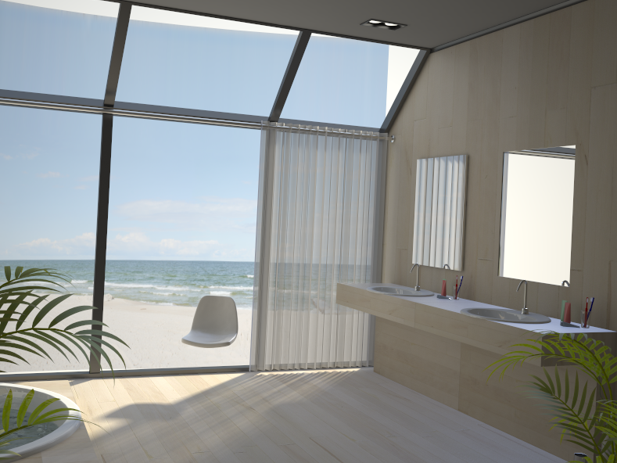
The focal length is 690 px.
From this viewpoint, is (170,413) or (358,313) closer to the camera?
(170,413)

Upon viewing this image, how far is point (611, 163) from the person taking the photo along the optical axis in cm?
403

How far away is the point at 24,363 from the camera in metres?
14.7

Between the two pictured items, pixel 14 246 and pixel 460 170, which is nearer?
pixel 460 170

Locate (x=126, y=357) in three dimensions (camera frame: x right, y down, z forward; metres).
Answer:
(-4.10, 2.84, 15.50)

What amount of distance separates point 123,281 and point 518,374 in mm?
12214

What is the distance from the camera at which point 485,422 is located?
4769mm

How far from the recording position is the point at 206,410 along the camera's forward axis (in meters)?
4.65

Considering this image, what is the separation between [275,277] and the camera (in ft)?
19.0

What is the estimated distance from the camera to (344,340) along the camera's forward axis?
606 cm

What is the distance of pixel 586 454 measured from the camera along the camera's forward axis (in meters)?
3.98

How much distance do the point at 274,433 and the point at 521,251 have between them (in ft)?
6.58

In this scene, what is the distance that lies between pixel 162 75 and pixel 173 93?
48 centimetres

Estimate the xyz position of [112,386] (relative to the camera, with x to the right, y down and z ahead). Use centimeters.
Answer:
(-145, 115, 511)

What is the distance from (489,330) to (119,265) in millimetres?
12410

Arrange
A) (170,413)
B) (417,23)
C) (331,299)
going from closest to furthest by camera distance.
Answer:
(170,413), (417,23), (331,299)

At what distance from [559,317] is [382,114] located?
12380 millimetres

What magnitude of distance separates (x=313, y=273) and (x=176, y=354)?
1058cm

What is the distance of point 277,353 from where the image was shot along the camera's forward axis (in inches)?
230

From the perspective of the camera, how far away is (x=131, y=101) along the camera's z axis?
15.3m

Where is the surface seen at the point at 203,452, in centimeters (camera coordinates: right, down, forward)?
(-58, 122, 386)

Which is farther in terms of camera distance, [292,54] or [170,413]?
[292,54]

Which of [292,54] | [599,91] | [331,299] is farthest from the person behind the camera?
[331,299]
